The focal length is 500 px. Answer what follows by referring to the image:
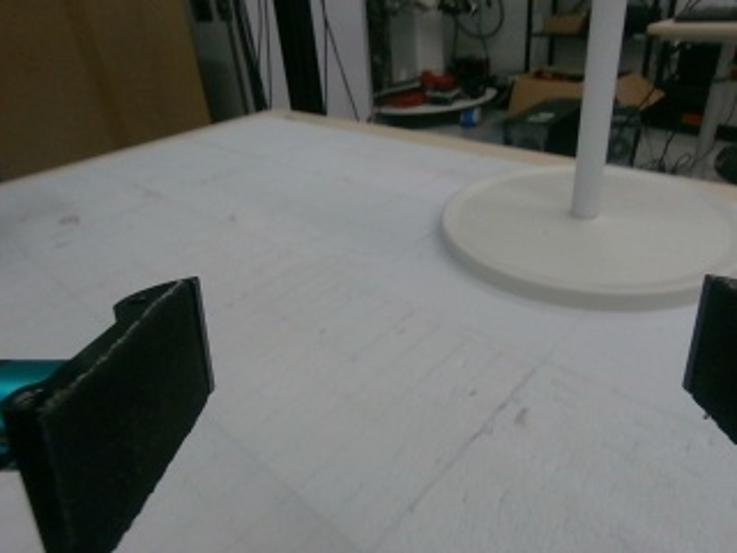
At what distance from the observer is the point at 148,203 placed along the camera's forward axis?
0.486 meters

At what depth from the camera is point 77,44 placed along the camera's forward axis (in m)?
1.696

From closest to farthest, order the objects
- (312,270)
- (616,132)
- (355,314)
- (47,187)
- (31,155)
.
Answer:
(355,314) < (312,270) < (47,187) < (616,132) < (31,155)

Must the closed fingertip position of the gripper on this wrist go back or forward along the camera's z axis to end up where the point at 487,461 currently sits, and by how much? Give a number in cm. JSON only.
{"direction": "forward", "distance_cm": 8.4}

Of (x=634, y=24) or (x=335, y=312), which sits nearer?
(x=335, y=312)

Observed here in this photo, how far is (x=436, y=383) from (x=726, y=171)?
106.8 cm

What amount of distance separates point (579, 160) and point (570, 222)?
0.043m

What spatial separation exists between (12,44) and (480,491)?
1990 mm

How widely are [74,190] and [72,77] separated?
4.844 feet

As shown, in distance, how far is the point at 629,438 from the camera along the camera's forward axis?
0.197 meters

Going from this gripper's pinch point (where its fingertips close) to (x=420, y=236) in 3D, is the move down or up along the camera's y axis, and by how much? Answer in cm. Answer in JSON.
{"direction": "up", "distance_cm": 3.6}

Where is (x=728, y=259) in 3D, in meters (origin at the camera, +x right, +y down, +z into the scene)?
(0.212, -0.010, 0.282)

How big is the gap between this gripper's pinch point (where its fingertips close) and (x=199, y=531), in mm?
137

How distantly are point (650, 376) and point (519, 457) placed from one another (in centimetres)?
8.1

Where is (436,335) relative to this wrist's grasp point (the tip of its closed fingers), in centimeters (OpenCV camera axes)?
(2.2, 2.5, 15.7)

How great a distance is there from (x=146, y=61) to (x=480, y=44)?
7.810 feet

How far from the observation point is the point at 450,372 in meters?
0.243

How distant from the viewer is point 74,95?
5.713ft

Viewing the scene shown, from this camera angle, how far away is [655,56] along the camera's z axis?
2.545 m

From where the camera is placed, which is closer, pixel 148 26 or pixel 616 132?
pixel 616 132

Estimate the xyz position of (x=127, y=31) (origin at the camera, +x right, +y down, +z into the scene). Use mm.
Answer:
(-831, -852, 1768)

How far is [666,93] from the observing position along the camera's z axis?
2.452m

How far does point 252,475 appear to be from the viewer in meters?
0.204

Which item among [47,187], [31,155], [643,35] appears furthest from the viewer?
[643,35]

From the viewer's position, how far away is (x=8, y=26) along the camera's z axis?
157.9cm

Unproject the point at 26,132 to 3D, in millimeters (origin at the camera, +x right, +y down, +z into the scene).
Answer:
(-1128, -477, 1703)

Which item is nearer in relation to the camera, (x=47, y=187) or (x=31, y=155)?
(x=47, y=187)
